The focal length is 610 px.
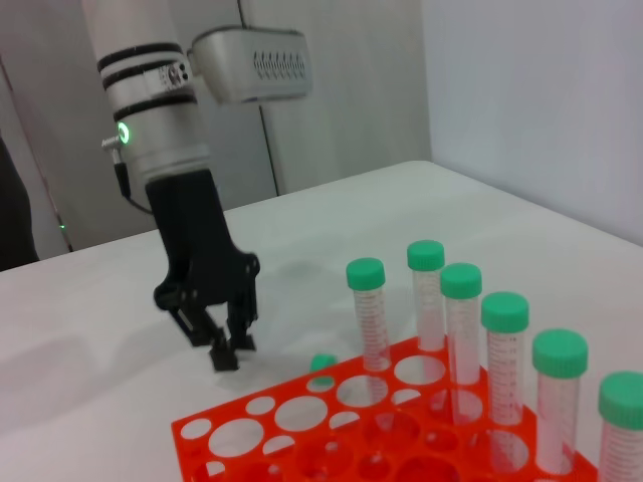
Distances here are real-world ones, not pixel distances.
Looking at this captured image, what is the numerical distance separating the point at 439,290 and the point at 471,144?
0.47 metres

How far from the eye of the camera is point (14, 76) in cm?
192.9

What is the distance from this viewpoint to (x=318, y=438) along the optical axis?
1.149ft

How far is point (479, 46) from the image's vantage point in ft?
2.33

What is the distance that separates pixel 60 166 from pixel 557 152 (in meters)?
1.86

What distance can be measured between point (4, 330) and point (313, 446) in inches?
14.78

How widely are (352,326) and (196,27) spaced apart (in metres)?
1.69

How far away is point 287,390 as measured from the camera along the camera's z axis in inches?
14.64

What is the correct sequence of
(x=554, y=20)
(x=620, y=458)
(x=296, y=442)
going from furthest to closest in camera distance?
(x=554, y=20)
(x=296, y=442)
(x=620, y=458)

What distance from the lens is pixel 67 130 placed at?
2044 mm

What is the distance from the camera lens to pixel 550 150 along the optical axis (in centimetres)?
65.6

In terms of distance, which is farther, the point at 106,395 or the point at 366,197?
the point at 366,197

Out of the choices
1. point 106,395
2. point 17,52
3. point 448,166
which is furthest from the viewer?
point 17,52

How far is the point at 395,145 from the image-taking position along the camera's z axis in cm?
136.8

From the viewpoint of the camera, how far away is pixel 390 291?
555 millimetres

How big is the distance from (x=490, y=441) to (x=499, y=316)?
0.282ft

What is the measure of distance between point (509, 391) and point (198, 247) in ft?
0.68

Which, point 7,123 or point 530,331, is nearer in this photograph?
point 530,331

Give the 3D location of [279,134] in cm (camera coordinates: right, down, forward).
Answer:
(-16.3, -36.5, 203.7)

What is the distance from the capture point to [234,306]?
43.0 centimetres

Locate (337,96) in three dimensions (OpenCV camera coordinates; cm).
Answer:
(2.2, -37.4, 155.9)

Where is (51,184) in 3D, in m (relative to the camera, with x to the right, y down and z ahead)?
(-0.951, -0.202, 2.111)

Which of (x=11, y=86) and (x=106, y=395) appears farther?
(x=11, y=86)
